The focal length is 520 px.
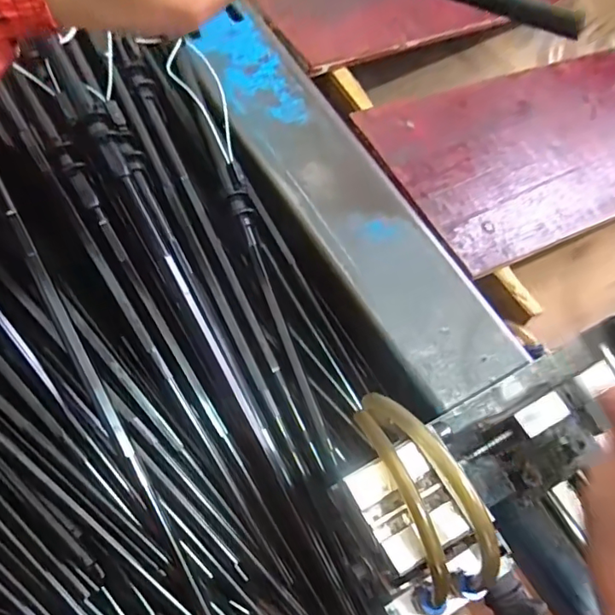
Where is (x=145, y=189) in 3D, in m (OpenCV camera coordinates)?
(-0.114, -0.077, 0.380)

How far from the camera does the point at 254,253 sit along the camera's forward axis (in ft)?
1.32

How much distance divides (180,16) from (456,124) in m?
0.31

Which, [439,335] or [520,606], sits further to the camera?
[439,335]

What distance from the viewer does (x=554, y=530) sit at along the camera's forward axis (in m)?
0.31

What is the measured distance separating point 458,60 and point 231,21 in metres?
0.27

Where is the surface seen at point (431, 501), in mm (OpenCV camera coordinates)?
(60, 95, 245)

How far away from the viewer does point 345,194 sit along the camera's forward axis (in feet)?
1.36

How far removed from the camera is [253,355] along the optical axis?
1.296 ft

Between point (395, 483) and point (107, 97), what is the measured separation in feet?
1.06

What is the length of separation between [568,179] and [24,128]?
0.42 meters

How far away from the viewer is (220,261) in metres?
0.40

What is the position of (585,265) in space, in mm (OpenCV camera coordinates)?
(261, -32, 527)

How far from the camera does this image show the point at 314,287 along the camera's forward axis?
0.42 meters

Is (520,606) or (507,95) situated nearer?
(520,606)

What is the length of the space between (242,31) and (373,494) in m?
0.42

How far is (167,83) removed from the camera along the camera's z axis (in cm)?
44.6

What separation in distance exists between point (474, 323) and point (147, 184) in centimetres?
24.8

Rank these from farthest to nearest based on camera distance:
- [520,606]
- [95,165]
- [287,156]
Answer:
[287,156] → [95,165] → [520,606]

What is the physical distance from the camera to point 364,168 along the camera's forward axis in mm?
419

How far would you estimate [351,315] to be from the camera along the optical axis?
416mm

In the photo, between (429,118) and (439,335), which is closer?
(439,335)

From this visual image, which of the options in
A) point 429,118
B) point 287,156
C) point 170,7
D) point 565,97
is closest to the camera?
point 170,7
